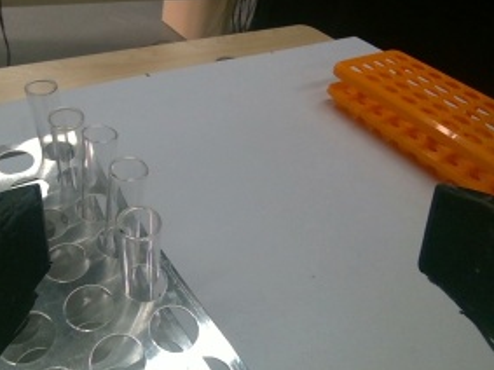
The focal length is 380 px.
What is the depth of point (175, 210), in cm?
28.7
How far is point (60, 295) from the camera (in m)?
0.145
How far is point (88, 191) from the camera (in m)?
0.186
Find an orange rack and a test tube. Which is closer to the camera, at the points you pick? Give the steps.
Orange rack: pixel (487, 150), depth ≈ 32.9 cm
Test tube: pixel (67, 116), depth ≈ 16.5 cm
Compare the depths: 16.5 < 32.9
Closer to the camera: test tube
